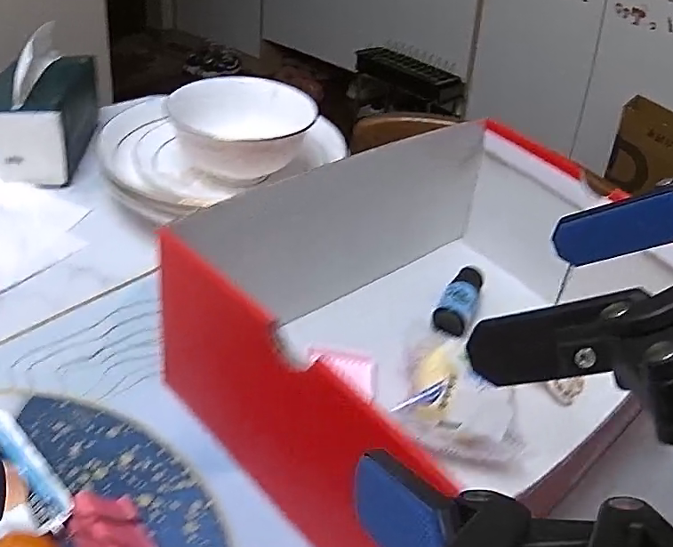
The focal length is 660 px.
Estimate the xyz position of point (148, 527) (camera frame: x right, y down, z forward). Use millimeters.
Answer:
(-89, 125, 300)

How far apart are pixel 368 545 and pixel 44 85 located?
466 mm

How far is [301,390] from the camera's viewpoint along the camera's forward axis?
0.270 meters

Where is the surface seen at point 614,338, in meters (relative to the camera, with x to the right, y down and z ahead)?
(0.066, 0.014, 0.147)

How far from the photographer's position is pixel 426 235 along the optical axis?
50.0 centimetres

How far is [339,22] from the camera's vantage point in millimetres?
2405

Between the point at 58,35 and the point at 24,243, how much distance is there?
0.973m

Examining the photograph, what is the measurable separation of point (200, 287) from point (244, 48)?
9.031 ft

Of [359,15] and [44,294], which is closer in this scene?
[44,294]

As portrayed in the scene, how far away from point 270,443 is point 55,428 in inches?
5.04

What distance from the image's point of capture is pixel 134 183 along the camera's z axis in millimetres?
480

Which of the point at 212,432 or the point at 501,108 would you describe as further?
the point at 501,108

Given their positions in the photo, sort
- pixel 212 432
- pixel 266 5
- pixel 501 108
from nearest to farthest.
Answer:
pixel 212 432 → pixel 501 108 → pixel 266 5

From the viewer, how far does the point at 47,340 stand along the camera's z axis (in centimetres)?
39.2

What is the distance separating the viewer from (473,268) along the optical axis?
476mm

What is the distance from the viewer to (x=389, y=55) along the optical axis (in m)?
2.236

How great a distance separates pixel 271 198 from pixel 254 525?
0.571 ft

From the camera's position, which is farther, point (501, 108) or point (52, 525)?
point (501, 108)

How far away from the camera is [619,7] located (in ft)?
5.521

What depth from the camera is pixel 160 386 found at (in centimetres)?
37.7

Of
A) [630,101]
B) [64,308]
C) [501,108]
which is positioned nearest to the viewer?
[64,308]

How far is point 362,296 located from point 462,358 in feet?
0.402

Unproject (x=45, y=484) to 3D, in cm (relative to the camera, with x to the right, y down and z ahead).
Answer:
(-13.8, 10.3, 29.0)
